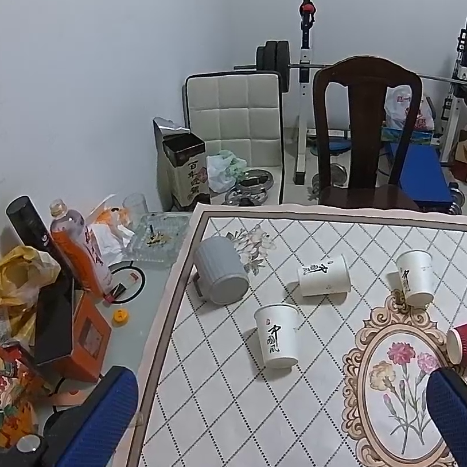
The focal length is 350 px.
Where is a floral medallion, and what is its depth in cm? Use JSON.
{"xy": [403, 452], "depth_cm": 44.9}
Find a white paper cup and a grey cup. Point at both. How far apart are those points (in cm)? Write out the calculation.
White paper cup: at (278, 320), depth ≈ 54.5 cm
Grey cup: at (221, 281), depth ≈ 60.6 cm
Gap in the image plane ≈ 11.5 cm
Depth gap = 60.6 - 54.5 = 6.1 cm
Total distance = √(gap in the image plane² + depth gap²) = √(11.5² + 6.1²) = 13.0 cm
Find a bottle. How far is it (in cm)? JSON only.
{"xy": [71, 235], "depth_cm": 54.1}
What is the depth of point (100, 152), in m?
0.806
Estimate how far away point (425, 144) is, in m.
2.010
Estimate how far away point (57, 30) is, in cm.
52.1
